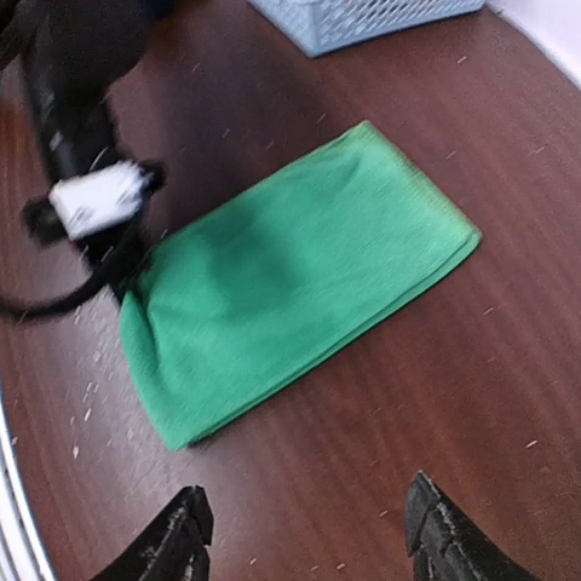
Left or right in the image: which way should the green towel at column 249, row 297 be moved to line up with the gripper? right
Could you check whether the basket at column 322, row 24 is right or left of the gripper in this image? right
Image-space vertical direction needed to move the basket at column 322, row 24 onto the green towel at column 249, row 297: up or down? down
